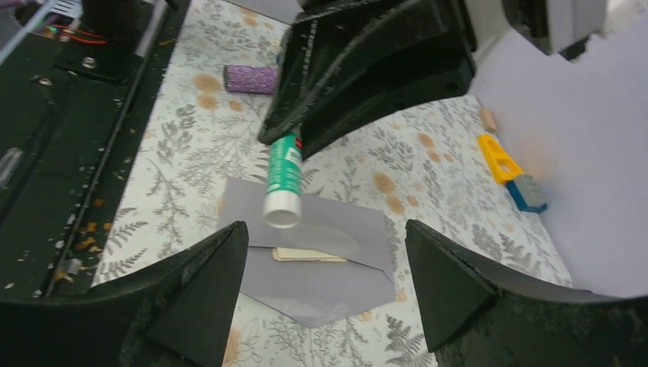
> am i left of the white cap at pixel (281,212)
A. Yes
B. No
B.
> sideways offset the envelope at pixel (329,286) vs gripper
0.4 centimetres right
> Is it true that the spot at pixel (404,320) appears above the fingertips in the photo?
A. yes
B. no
B.
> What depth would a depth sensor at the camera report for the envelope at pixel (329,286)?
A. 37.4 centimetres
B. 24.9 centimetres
A.
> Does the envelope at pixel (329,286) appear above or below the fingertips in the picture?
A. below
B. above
A.
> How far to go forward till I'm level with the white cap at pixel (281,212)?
1.7 centimetres
